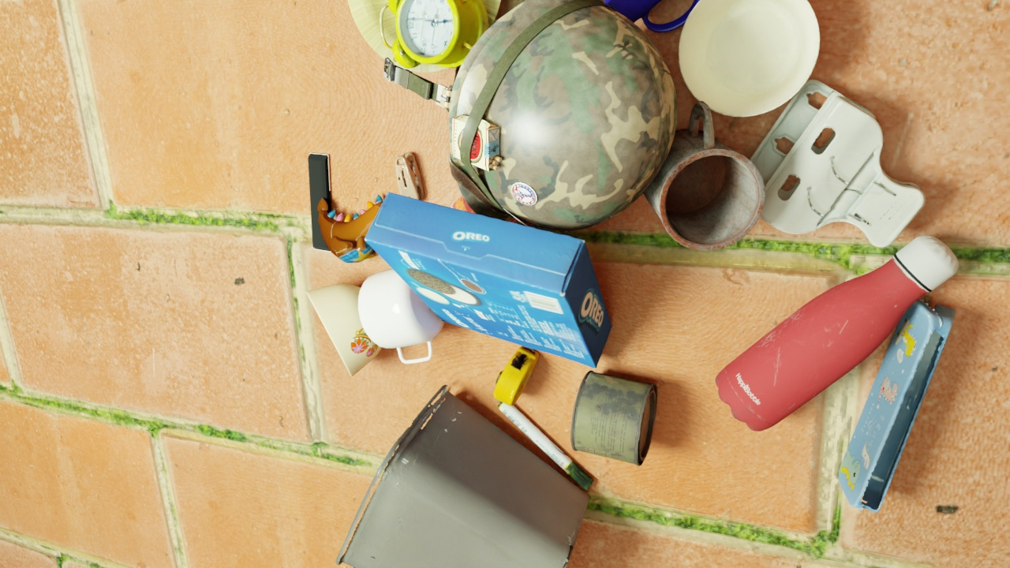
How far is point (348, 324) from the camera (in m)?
0.857
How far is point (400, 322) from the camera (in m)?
0.819
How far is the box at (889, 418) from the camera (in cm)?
68.1
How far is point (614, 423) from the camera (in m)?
0.747
